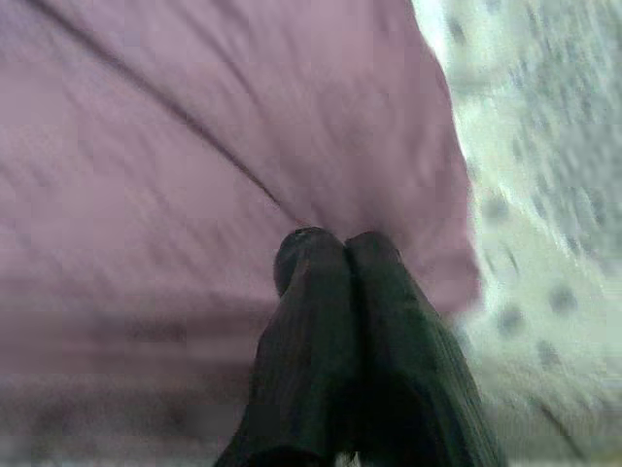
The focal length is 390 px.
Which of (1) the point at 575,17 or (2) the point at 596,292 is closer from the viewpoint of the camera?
(2) the point at 596,292

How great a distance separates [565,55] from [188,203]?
128mm

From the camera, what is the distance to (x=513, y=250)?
0.105 m

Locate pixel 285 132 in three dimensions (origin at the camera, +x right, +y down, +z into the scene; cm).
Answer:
(-0.7, -2.4, 9.9)

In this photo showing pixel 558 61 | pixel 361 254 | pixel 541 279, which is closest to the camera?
pixel 361 254

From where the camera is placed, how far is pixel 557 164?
11.6 centimetres

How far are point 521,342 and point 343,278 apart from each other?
5.9cm

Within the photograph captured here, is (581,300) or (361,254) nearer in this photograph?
(361,254)

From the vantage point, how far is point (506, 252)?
0.104 m

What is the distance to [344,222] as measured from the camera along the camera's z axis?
101 mm

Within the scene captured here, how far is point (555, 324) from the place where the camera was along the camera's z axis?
0.101 metres

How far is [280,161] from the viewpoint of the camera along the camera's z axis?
99 millimetres

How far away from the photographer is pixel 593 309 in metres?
0.104

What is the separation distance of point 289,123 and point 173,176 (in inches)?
1.22

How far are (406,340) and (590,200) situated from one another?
90mm

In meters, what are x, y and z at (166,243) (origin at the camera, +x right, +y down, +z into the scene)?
(-0.034, 0.003, 0.093)

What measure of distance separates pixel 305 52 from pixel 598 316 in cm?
10.1

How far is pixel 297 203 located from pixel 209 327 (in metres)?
0.036

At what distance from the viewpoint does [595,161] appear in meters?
0.119

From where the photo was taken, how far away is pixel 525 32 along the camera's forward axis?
0.424 feet

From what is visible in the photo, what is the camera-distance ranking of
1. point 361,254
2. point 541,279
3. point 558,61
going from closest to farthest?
point 361,254 → point 541,279 → point 558,61

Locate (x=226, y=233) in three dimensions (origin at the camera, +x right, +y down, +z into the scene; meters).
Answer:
(-0.021, 0.001, 0.096)

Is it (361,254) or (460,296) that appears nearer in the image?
(361,254)
